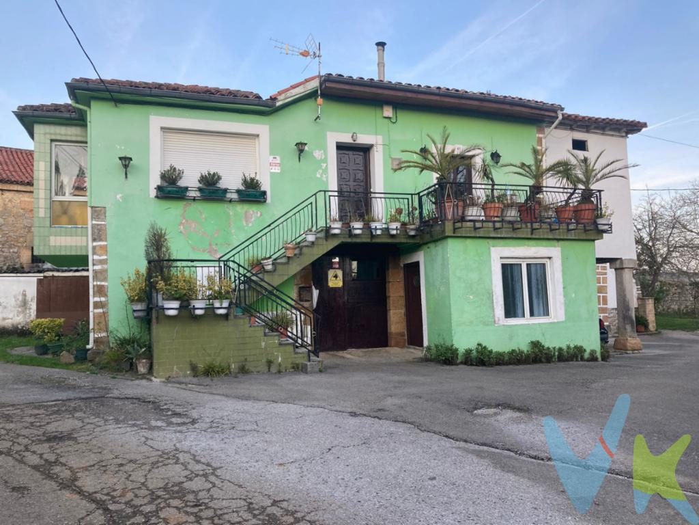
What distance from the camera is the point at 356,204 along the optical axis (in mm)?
11648

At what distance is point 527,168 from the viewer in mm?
11484

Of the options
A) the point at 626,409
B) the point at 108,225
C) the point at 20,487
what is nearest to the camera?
the point at 20,487

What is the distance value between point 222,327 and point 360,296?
4.41 m

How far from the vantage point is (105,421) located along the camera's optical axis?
5.41 metres

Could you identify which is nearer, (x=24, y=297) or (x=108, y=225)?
(x=108, y=225)

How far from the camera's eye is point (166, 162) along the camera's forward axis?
400 inches

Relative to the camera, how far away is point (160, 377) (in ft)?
26.2

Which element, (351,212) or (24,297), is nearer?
(351,212)

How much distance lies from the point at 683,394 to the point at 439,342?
433cm

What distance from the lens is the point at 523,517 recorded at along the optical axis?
319cm

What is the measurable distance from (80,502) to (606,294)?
51.5 feet

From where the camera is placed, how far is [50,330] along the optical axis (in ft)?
40.9

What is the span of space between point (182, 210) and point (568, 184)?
30.1 ft

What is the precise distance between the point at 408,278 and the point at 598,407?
6.28m

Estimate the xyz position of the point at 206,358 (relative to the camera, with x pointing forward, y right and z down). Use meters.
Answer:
(8.22, -2.32, 1.55)

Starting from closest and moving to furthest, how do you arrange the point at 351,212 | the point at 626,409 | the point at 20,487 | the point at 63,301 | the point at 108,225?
the point at 20,487, the point at 626,409, the point at 108,225, the point at 351,212, the point at 63,301

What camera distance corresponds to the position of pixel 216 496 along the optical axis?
11.4ft

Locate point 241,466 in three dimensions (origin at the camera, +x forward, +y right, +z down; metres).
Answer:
(4.09, -0.87, 1.64)

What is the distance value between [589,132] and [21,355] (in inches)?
620

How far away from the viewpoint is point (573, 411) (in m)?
5.99

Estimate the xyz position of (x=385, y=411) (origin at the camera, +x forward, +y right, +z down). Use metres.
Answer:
(5.90, 0.42, 1.74)

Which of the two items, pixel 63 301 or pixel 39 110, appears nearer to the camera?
pixel 39 110
